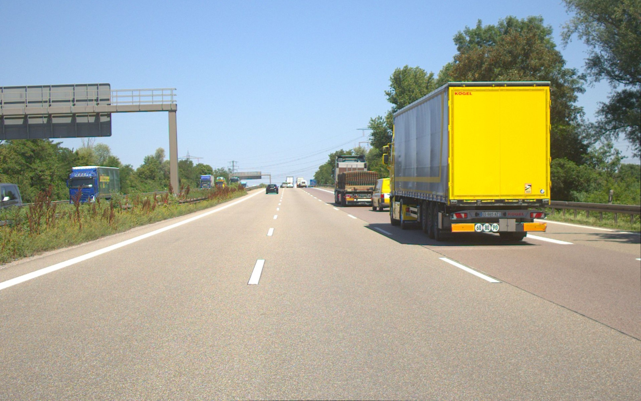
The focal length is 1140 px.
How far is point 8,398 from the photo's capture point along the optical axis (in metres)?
8.42

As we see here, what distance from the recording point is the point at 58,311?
1414 cm

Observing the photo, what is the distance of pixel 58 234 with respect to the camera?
28.9 metres

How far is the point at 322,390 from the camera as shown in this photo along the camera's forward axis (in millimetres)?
8618

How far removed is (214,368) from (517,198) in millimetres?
18673

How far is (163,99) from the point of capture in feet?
247

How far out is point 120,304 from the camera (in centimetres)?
1484

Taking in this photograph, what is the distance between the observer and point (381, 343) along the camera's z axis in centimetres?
1122

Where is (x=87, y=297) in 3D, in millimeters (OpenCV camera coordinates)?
(-3186, 1384, 15828)

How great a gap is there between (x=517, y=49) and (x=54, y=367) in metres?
61.4

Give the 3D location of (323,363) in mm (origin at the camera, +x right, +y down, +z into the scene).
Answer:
(39, 1452, 10012)

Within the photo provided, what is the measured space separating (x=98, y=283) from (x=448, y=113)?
14420 millimetres

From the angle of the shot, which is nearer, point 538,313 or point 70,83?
point 538,313

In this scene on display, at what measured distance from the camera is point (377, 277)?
1919 centimetres

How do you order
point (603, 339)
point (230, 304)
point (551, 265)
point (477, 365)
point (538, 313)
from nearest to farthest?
point (477, 365) → point (603, 339) → point (538, 313) → point (230, 304) → point (551, 265)

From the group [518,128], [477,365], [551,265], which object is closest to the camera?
[477,365]

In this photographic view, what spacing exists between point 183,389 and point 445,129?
2259cm

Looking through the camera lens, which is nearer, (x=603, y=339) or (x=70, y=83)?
(x=603, y=339)

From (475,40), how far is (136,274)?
61892 millimetres

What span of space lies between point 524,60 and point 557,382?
206 feet

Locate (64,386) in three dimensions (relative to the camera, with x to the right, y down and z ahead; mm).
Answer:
(-1964, 1454, 8838)

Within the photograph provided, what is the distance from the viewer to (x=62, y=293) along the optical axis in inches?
655

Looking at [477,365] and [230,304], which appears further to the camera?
[230,304]
